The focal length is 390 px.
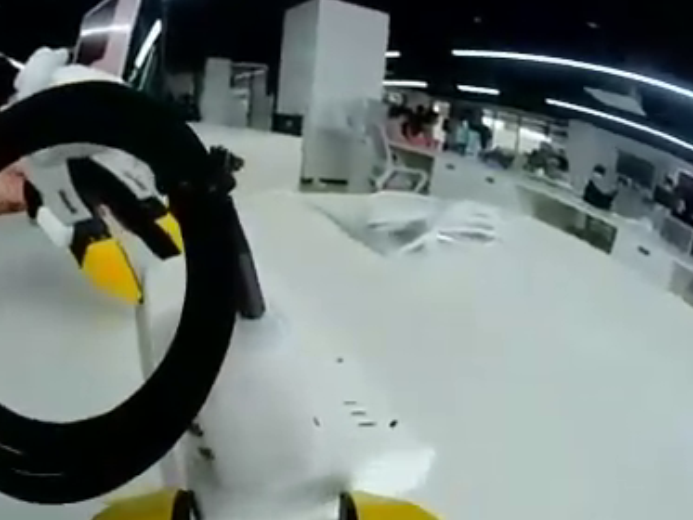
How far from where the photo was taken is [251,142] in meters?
1.942

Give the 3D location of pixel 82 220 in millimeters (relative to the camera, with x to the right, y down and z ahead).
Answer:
(-172, -33, 219)

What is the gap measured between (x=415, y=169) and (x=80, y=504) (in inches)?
127.54

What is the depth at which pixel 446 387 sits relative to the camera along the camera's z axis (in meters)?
0.216

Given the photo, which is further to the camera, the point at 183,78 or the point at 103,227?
the point at 183,78

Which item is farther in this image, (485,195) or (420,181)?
(420,181)

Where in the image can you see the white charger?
(272, 441)

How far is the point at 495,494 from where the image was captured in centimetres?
14.5

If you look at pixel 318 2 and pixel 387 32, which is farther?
pixel 387 32

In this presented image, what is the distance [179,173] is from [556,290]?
1.533ft

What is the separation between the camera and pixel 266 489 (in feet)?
0.345

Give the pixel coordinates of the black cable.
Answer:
(67,290)

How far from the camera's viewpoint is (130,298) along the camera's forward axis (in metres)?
0.222

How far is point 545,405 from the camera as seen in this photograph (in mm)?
215

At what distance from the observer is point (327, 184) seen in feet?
14.857

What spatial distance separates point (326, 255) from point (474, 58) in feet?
18.503

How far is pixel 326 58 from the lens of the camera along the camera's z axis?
13.805 ft

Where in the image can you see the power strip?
[177, 283]

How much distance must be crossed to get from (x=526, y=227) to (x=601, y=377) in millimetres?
584

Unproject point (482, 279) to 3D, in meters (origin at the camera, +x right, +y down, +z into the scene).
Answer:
(0.146, 0.016, 0.405)
